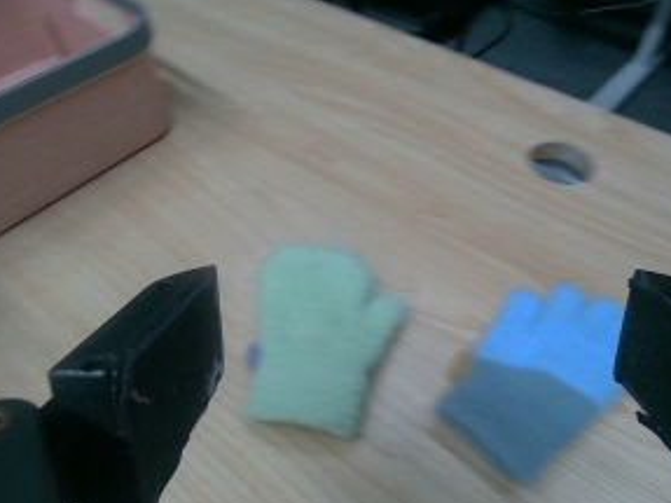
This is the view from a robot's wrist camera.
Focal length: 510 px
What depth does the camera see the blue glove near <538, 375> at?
The depth is 26.8cm.
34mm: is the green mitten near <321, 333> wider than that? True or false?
true
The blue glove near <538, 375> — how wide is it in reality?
roughly 7.1cm
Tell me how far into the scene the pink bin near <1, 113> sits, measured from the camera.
Roughly 29.4cm.
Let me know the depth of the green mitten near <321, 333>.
27.6cm.
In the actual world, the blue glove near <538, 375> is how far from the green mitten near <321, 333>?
11.8cm
